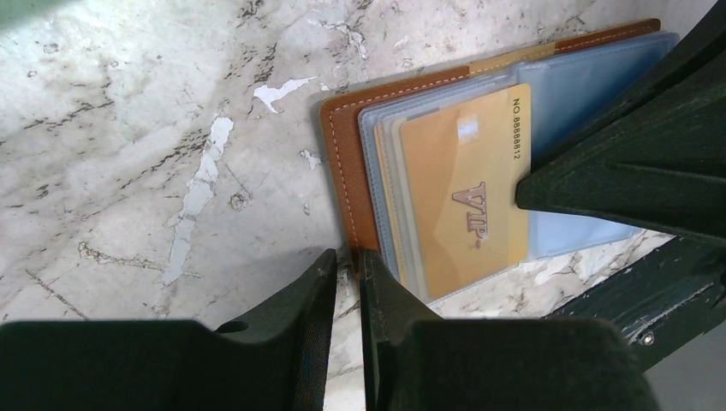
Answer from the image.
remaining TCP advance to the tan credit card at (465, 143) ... 2.8 centimetres
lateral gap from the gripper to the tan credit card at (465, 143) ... 4.5 centimetres to the right
